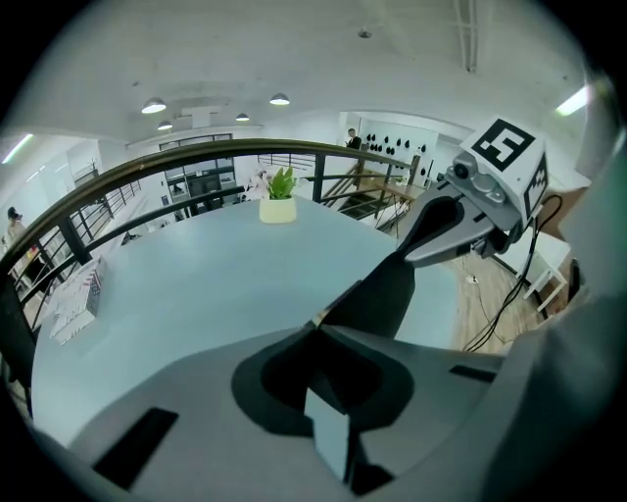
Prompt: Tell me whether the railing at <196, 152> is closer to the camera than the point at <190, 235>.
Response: No

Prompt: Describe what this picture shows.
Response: A fisheye view over a pale blue table with a potted plant on it, with gripper parts in the foreground, a second gripper carrying a marker cube at the right, and a railing and bright indoor space beyond.

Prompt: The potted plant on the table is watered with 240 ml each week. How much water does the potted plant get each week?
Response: 240 ml

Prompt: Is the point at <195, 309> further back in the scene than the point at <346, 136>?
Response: No

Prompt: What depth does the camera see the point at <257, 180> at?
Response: Measured from the camera, the point at <257, 180> is 15.7 inches away.

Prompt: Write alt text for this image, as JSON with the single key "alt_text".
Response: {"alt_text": "Fisheye view of a pale table with a potted plant, grippers in the foreground and a dark railing behind"}

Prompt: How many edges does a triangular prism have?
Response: Nine

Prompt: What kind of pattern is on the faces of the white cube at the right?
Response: Black-and-white square marker pattern

